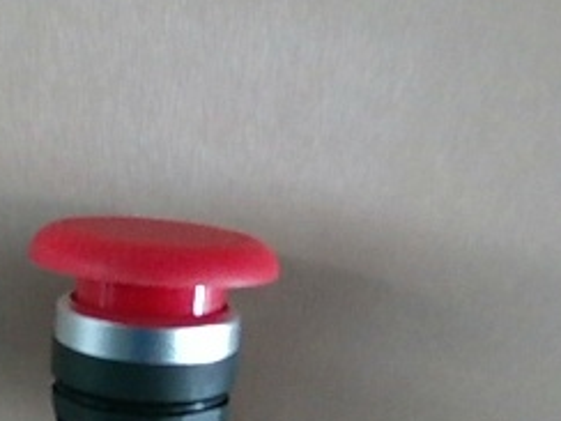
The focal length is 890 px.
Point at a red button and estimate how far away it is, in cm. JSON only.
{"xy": [152, 272], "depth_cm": 13.1}
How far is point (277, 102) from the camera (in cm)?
16.6
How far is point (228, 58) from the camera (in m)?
0.17
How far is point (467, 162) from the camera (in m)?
0.17
